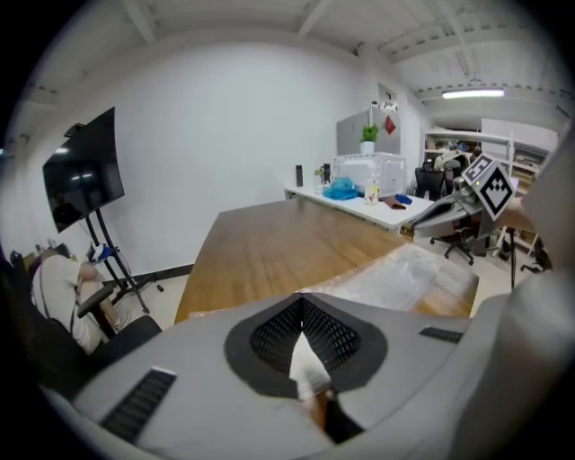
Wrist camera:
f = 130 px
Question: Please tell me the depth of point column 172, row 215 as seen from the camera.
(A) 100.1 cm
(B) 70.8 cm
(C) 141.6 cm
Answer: A

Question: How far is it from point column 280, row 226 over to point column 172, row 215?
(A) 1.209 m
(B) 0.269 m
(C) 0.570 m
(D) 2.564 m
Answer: A

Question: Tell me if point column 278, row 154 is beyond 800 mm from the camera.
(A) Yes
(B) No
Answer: A

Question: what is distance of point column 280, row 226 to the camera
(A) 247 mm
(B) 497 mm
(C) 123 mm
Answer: B

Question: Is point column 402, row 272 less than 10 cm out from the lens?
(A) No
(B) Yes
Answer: A

